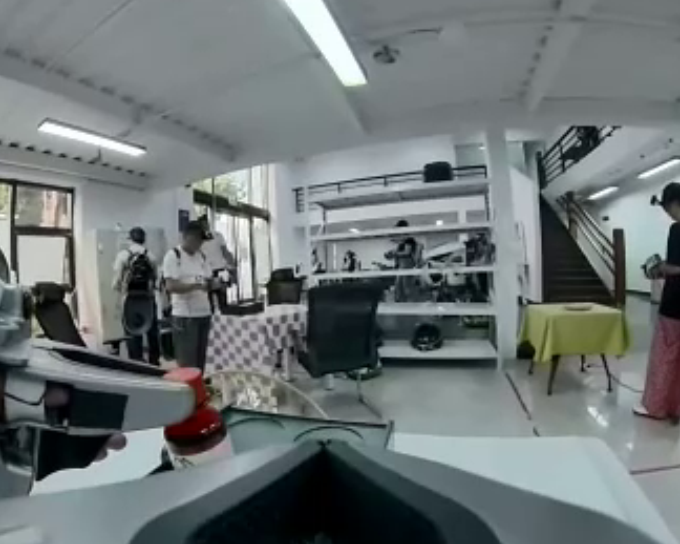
Locate the bottle with one point.
column 192, row 421
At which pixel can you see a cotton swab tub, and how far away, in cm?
not in view
